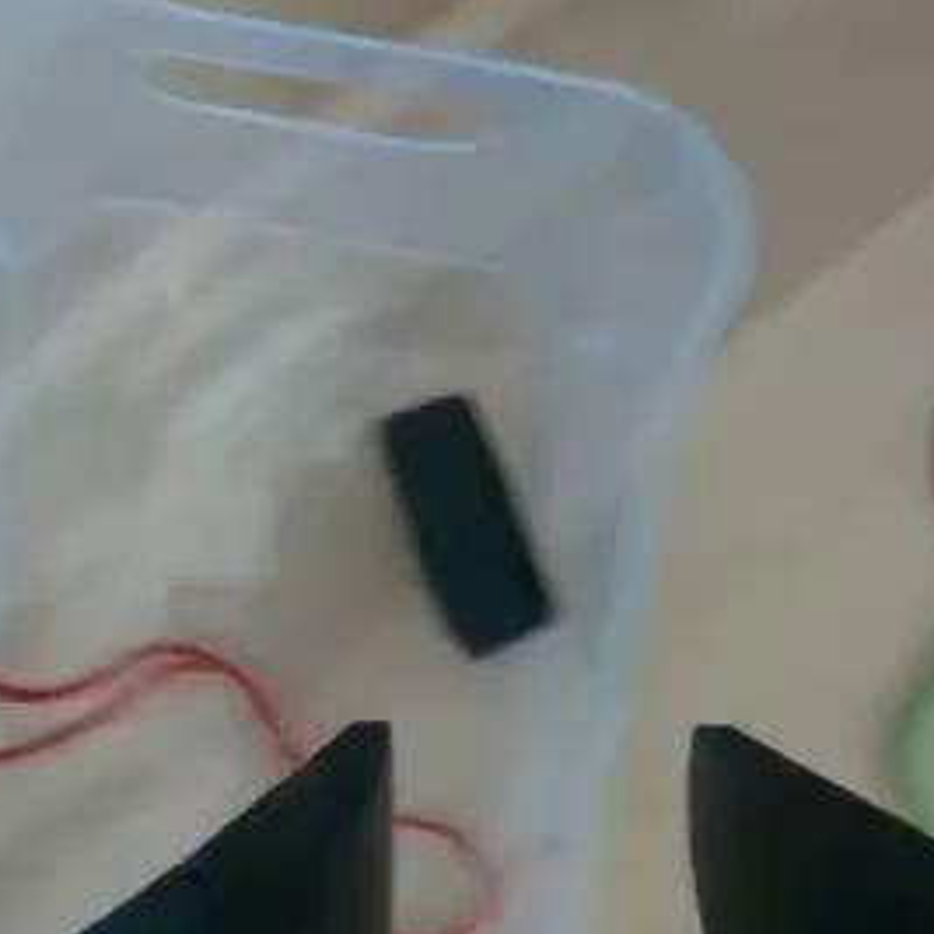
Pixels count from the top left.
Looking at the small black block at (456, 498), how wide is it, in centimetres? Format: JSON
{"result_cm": 2.2}
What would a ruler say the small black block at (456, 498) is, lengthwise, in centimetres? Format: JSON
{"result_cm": 5.2}
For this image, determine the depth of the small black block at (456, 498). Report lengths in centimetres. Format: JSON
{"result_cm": 22.8}
